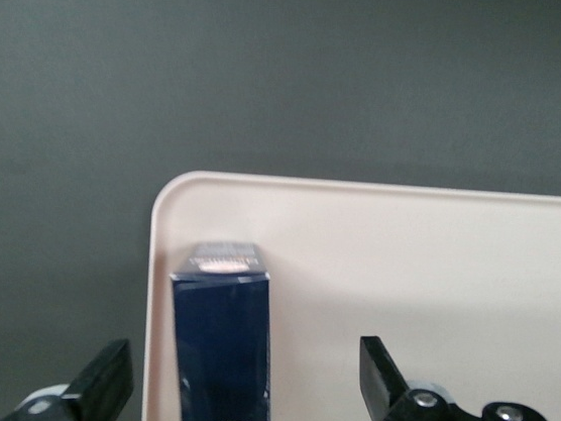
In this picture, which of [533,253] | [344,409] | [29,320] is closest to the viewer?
[29,320]

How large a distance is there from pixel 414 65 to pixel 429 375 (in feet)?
0.811

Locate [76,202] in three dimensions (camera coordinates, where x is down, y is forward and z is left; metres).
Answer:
(-0.006, 0.276, 0.146)

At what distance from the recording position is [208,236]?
28.8 centimetres

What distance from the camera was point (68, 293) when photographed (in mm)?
276

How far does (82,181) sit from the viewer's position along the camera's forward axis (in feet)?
0.906

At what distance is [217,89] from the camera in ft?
0.946

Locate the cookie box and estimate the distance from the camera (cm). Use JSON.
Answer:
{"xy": [223, 348], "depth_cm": 17.2}

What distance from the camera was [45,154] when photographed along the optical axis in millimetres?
272

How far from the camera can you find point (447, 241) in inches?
12.42

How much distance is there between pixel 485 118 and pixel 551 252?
126mm

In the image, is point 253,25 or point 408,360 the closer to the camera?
point 253,25

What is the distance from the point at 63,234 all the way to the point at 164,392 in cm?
13.7

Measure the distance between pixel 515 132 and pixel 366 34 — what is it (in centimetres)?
14.6

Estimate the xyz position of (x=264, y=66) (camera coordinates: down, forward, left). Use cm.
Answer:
(-10.8, 29.3, 1.2)

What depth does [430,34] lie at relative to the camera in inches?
12.23

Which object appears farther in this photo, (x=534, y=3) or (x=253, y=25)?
(x=534, y=3)

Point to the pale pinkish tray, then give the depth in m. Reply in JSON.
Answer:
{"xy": [430, 267], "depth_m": 0.314}

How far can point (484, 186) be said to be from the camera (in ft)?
1.050
